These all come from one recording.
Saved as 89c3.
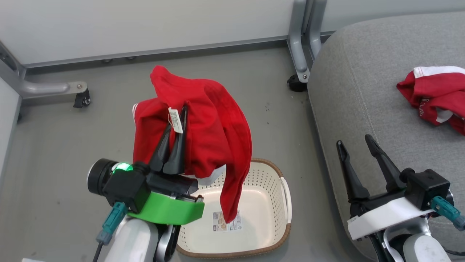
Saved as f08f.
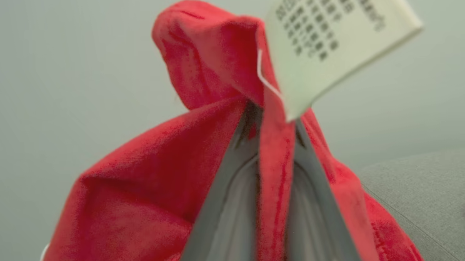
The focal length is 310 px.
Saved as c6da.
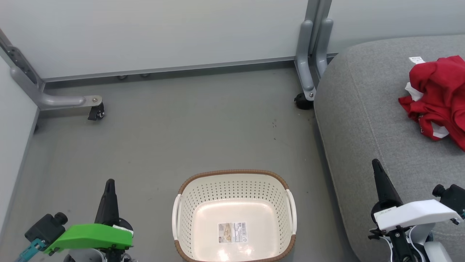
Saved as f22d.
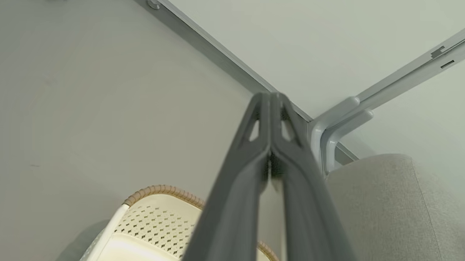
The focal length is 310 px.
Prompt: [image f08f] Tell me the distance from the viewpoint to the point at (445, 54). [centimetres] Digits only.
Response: 93.7

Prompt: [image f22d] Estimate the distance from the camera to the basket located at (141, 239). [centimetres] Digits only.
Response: 52.1

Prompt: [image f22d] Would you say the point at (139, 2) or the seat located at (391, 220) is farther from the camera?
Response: point at (139, 2)

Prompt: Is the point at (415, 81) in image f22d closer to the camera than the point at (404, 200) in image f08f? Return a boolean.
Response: false

